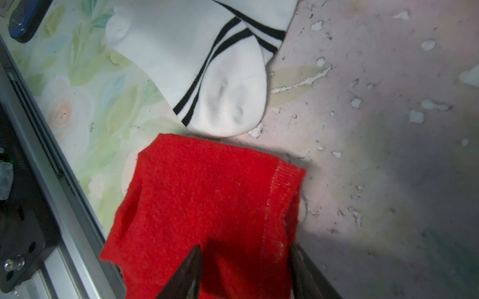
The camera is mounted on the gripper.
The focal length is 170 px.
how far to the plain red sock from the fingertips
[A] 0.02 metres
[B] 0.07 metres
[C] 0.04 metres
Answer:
[C] 0.04 metres
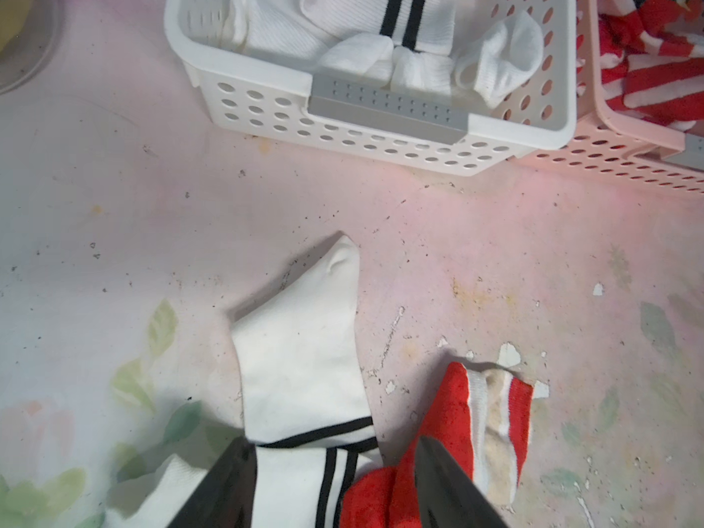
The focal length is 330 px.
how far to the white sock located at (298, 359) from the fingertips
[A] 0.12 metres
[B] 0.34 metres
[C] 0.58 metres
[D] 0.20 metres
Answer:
[A] 0.12 metres
